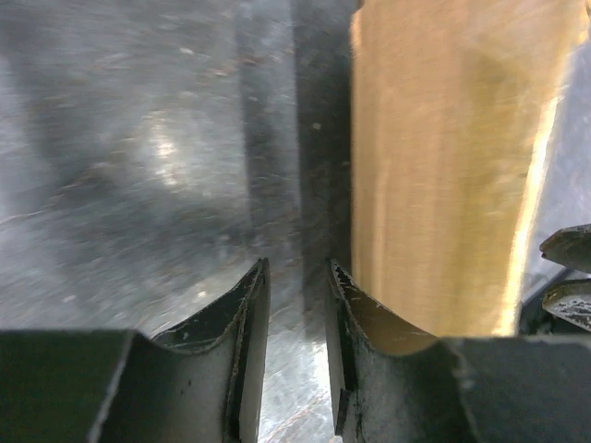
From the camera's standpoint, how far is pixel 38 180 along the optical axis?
107 mm

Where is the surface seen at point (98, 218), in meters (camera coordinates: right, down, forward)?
(-0.067, -0.001, 0.119)

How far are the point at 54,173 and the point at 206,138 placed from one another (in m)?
0.049

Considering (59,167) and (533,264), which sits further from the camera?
(533,264)

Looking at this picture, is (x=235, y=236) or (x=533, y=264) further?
(x=533, y=264)

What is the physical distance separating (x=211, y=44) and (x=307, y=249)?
0.098 m

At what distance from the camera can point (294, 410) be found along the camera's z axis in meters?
0.203

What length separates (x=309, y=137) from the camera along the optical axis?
16.1 centimetres

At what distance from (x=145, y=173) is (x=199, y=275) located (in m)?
0.046

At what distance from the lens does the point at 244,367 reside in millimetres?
84

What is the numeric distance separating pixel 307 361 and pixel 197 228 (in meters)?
0.105

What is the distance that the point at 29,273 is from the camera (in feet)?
0.365

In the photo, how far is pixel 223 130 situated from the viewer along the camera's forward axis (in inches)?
5.38

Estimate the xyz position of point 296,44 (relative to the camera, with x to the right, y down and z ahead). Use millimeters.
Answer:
(-2, -72, 146)

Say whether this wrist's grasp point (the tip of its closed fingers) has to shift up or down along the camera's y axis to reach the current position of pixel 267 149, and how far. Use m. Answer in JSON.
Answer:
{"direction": "up", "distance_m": 0.049}

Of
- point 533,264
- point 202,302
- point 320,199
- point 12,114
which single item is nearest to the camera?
point 12,114

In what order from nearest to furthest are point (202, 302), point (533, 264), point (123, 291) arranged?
1. point (123, 291)
2. point (202, 302)
3. point (533, 264)

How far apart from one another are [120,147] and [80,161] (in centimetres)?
1.2

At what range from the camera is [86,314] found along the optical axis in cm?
12.4

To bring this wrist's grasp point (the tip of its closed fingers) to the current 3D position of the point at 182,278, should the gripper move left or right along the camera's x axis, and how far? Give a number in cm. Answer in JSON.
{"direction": "left", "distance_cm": 4.4}

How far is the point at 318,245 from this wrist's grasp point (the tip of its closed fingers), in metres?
0.035

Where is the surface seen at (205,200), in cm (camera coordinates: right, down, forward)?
(-3.7, -0.8, 14.0)

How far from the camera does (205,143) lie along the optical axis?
0.134 meters

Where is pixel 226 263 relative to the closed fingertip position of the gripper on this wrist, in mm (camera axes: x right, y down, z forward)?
(-29, -2, 3)

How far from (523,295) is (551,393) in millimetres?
414

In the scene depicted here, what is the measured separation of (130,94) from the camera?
115 millimetres

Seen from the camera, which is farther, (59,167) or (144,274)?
(144,274)
